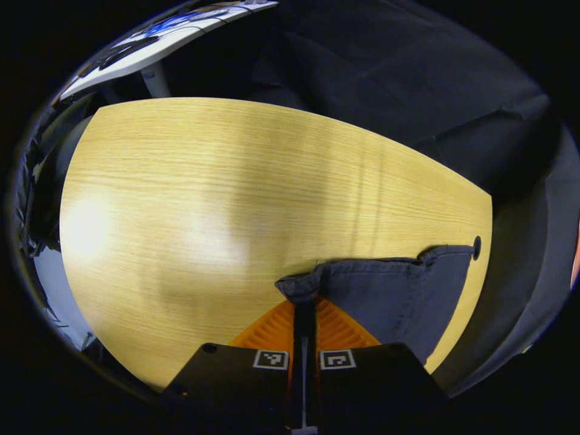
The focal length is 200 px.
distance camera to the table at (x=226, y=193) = 5.6in
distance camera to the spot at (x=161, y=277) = 5.0in
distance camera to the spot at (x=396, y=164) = 7.3in
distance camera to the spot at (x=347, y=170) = 6.7in
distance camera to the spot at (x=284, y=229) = 6.0in
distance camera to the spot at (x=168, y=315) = 4.9in
